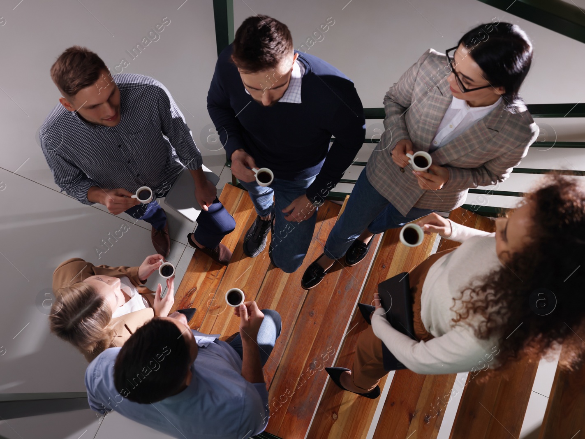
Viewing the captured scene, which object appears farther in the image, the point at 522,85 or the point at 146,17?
the point at 146,17

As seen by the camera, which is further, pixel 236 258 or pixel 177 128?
pixel 236 258

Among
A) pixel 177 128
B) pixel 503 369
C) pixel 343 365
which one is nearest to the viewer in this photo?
pixel 503 369

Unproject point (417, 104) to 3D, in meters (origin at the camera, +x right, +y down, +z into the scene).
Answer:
(0.56, -0.51, 1.55)

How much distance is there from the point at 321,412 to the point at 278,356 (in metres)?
0.44

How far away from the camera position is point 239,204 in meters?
2.94

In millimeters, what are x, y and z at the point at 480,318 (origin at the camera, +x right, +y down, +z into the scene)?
(608, 321, 1123)

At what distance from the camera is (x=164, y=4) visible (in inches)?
105

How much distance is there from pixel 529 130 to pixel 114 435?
2595 millimetres

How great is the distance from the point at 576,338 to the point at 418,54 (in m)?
2.99

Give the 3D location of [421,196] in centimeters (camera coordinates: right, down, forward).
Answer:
(65, -12, 175)

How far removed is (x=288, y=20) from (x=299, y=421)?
3.47 m

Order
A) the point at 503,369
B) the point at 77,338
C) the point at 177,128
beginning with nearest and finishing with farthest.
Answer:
1. the point at 503,369
2. the point at 77,338
3. the point at 177,128

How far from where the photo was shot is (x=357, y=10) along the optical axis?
3527mm

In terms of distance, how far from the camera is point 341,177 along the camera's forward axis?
6.25 feet

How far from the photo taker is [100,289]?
1733 mm

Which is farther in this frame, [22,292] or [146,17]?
[146,17]

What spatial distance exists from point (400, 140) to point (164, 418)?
160 centimetres

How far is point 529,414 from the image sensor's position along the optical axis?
219cm

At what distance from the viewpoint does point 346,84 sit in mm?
1573

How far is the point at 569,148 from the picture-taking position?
2.30 metres

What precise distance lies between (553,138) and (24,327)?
3.48 metres

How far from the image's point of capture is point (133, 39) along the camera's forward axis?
2650 mm
